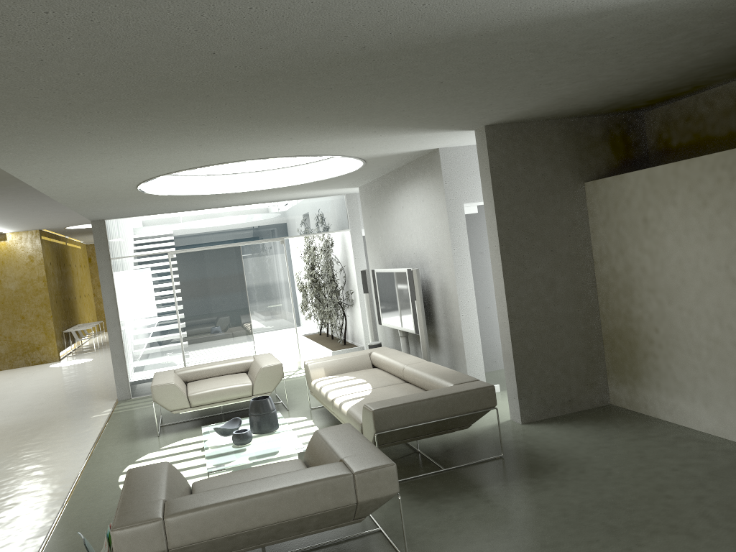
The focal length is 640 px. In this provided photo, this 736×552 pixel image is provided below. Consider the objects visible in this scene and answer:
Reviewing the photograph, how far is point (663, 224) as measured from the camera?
199 inches

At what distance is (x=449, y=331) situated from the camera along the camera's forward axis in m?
7.06

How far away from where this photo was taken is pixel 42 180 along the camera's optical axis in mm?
5442

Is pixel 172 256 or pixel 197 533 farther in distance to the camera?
pixel 172 256

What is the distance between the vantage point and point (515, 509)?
13.2ft

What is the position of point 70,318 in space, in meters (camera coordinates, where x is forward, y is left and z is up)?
(18.21, 8.49, -1.20)

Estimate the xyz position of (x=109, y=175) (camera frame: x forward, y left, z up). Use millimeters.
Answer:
(5671, 2299, 892)

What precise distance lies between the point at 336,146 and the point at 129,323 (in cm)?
539

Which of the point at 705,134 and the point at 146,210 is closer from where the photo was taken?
the point at 705,134

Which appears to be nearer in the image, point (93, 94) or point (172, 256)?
point (93, 94)

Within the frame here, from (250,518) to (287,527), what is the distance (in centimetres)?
23

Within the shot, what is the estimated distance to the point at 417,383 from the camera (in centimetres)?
584

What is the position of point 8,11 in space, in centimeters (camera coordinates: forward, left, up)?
(215, 121, 89)

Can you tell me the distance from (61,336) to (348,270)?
9.68 meters

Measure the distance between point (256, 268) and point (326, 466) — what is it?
22.2ft

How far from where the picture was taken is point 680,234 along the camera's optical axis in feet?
16.1

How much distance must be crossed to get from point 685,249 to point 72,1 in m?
4.43

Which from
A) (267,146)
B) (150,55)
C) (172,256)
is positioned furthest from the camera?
(172,256)

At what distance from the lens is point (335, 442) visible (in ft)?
13.1

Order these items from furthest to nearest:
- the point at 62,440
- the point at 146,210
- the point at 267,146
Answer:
the point at 146,210 → the point at 62,440 → the point at 267,146

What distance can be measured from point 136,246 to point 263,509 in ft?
23.4

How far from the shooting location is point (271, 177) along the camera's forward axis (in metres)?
8.21

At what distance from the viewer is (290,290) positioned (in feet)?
33.3
